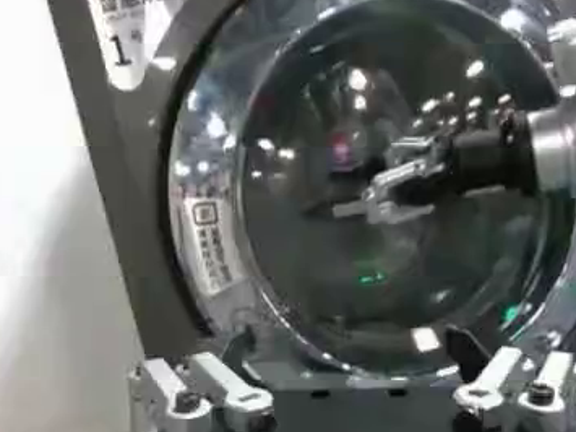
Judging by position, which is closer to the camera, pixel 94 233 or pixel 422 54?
pixel 422 54

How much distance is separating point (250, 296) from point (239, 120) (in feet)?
0.638

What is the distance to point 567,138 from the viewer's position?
0.374 meters

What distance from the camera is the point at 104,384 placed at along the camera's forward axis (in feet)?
4.189

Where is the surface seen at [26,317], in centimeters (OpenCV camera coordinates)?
(-58.7, 22.9, 125.1)

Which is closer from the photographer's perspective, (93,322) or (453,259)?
(453,259)

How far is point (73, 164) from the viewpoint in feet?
4.140

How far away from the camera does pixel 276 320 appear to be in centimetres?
61.2

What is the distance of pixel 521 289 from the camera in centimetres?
66.6

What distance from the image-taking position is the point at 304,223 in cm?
64.8

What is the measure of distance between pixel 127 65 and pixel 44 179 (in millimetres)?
772

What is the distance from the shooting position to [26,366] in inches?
49.27

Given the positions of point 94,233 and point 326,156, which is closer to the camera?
point 326,156

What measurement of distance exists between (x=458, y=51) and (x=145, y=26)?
368mm

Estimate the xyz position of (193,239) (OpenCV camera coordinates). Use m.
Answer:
(-0.101, 0.026, 0.593)

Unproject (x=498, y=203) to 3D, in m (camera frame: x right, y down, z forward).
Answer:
(0.275, -0.016, 0.678)

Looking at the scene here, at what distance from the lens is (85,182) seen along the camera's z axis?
4.153 ft

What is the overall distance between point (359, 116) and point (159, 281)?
29.9 cm

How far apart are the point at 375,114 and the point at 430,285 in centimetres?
22.9

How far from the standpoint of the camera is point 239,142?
59.4cm

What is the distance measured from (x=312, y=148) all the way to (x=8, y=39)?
940 mm
